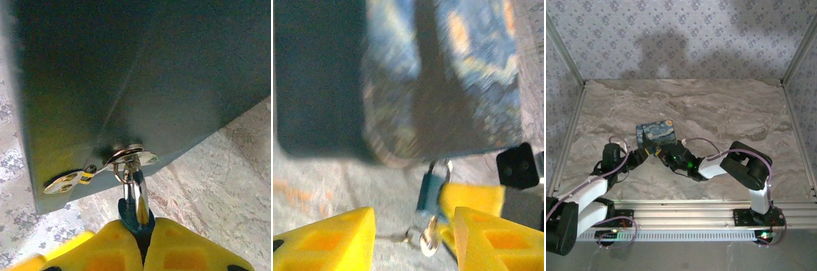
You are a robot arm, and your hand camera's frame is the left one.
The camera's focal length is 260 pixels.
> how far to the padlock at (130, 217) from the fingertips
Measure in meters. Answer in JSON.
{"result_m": 0.014}
